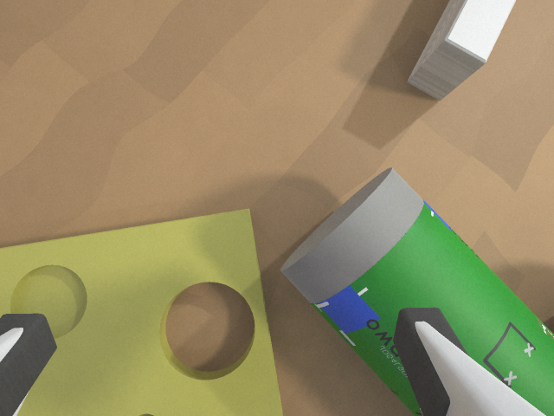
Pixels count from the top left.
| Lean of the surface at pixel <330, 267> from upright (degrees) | 52 |
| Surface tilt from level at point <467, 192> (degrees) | 0 |
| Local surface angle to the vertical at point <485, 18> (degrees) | 90 |
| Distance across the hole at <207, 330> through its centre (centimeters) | 3.6 |
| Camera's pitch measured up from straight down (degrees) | 10 |
